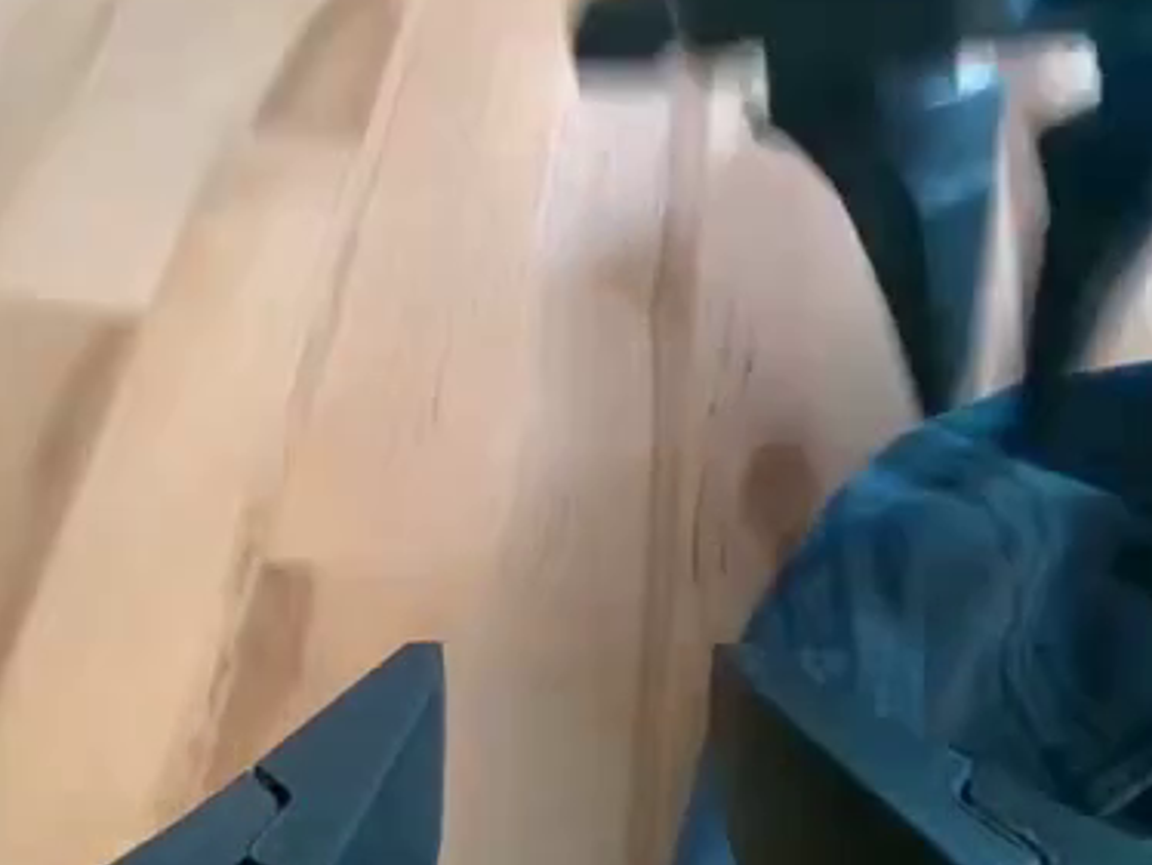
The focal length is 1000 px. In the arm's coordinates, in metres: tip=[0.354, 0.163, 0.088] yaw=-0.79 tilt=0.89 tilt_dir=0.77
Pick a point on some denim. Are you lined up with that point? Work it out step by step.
Denim: pixel (1141, 604)
Going straight down, the gripper lands at: (547, 861)
Gap right in the image ≈ 0.126 m
Gap up in the image ≈ 0.050 m
Image right, in the arm's axes = (cos(yaw), sin(yaw)) = (cos(-0.79), sin(-0.79)) = (0.704, -0.710)
Image up, in the arm's axes = (-sin(yaw), cos(yaw)) = (0.710, 0.704)
Move = gap right · image right + gap up · image up = 0.126 · (0.704, -0.710) + 0.050 · (0.710, 0.704) = (0.124, -0.054) m
Target = tip + move = (0.354, 0.163) + (0.124, -0.054) = (0.478, 0.109) m
Distance to move = √(0.124² + (-0.054)²) = 0.135 m
Lined up (within 0.02 m)? 0.135 ≥ 0.02, so no
